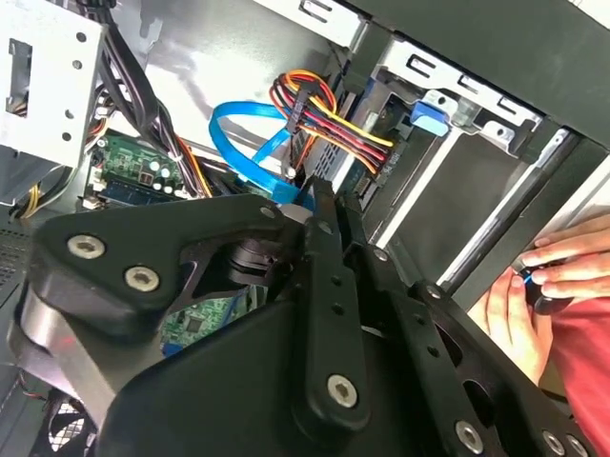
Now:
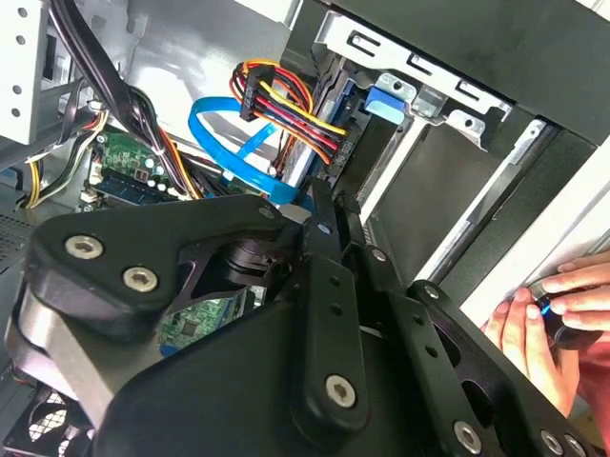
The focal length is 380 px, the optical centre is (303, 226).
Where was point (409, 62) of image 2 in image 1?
[459, 82]
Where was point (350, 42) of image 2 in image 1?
[408, 65]
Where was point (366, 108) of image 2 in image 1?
[413, 121]
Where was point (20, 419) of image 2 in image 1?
[39, 434]
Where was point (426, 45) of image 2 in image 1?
[478, 68]
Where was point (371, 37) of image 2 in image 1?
[428, 60]
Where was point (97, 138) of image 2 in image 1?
[98, 143]
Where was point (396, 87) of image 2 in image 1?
[440, 102]
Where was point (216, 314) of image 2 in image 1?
[222, 309]
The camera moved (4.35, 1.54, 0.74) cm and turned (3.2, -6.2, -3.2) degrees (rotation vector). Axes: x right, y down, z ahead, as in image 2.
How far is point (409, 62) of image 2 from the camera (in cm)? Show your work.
Same point in image 1: (459, 82)
Lens distortion: small
Corrected for the turn = (459, 82) rotated by (-3.2, 6.2, 3.2) degrees = (514, 109)
Parallax in x = 514 − 409 = 105 px
Pixels from centre = 514 − 303 = 211 px
Depth = (focal length × move right − pixels from centre × move ahead) ÷ parallax = (380 × 4.35 − 211 × 0.74) ÷ 105 = (1653 − 156.14) ÷ 105 = 1496.86 ÷ 105 = 14.3 cm
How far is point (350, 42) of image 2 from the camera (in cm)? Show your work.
Same point in image 1: (408, 65)
Lens distortion: small
Corrected for the turn = (408, 65) rotated by (-3.2, 6.2, 3.2) degrees = (459, 91)
Parallax in x = 459 − 350 = 109 px
Pixels from centre = 459 − 303 = 156 px
Depth = (focal length × move right − pixels from centre × move ahead) ÷ parallax = (380 × 4.35 − 156 × 0.74) ÷ 109 = (1653 − 115.44) ÷ 109 = 1537.56 ÷ 109 = 14.1 cm
